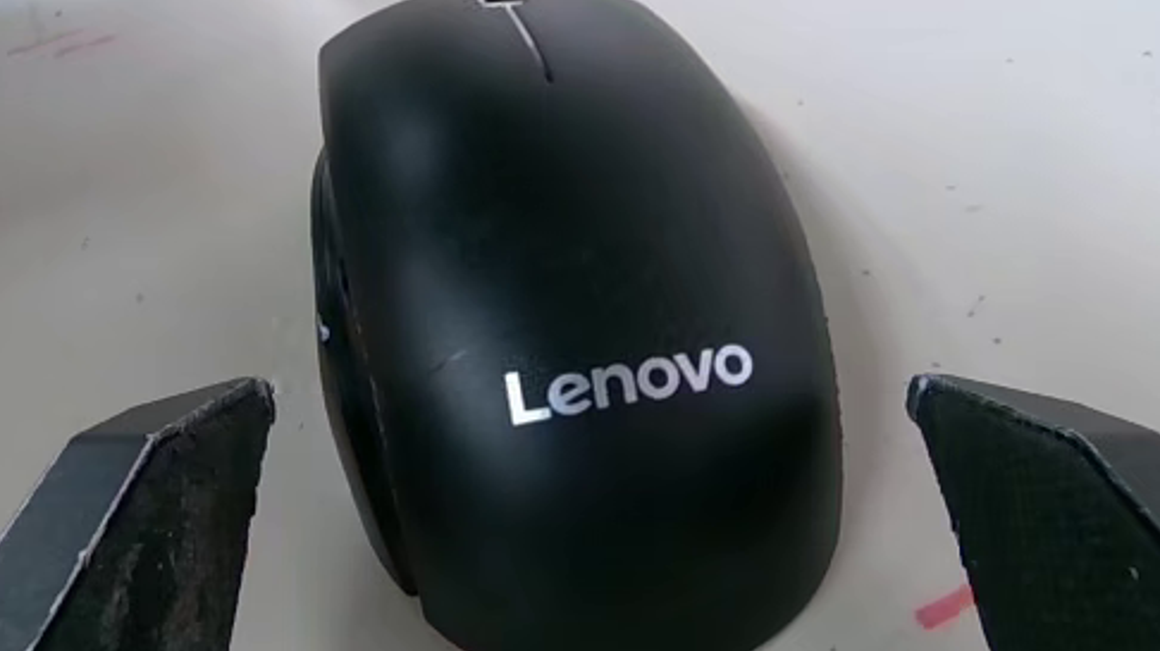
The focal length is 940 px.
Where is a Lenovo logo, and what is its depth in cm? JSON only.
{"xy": [609, 385], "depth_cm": 10.2}
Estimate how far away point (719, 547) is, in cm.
10.3
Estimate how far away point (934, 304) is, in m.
0.138
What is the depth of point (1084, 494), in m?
0.072
